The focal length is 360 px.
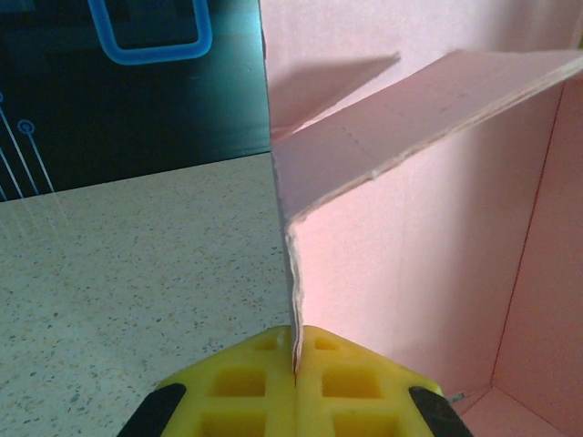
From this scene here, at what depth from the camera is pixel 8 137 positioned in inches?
16.82

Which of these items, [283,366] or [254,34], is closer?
[283,366]

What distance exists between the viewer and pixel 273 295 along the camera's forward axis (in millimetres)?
255

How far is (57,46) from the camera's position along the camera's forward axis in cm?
40.6

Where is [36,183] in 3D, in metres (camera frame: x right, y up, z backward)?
(-0.332, 0.045, -0.457)

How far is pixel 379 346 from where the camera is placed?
0.126 meters

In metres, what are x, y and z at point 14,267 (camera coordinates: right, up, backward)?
(-0.247, -0.044, -0.312)

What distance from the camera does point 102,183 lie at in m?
0.484

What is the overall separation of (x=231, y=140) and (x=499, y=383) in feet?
1.449

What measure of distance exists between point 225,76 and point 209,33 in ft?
0.182

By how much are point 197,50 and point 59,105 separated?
18.2 cm

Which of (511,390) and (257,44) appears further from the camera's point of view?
(257,44)

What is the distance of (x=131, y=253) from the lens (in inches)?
12.55

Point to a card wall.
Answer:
(293,299)

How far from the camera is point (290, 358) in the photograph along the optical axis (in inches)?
2.86

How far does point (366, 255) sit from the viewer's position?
106 mm

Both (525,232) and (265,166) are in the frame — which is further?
(265,166)

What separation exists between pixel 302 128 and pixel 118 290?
0.814 ft
